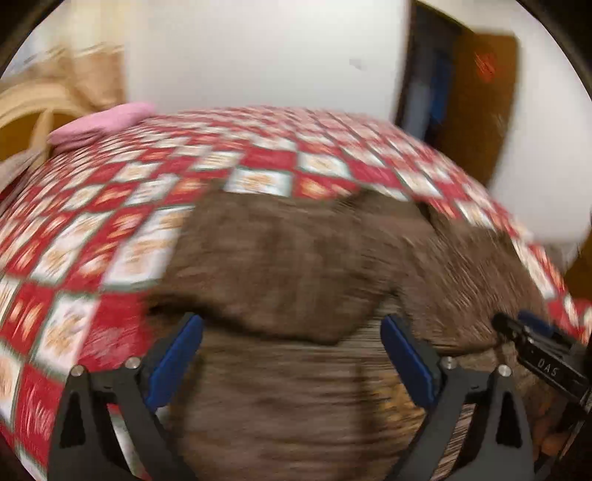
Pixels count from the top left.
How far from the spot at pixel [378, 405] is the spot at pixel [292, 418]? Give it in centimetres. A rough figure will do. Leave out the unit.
5
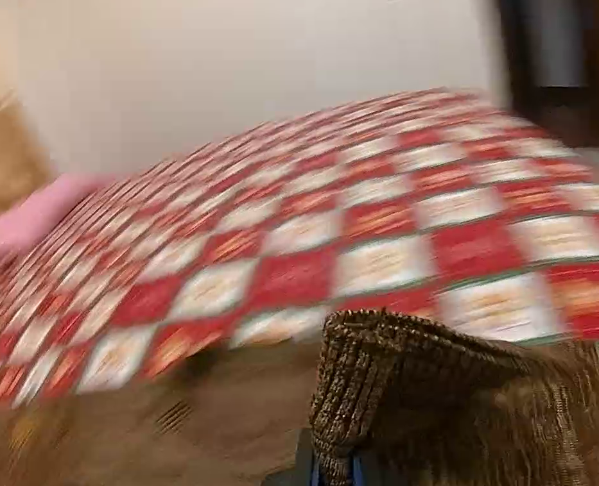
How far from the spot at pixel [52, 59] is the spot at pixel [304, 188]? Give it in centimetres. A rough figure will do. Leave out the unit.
200
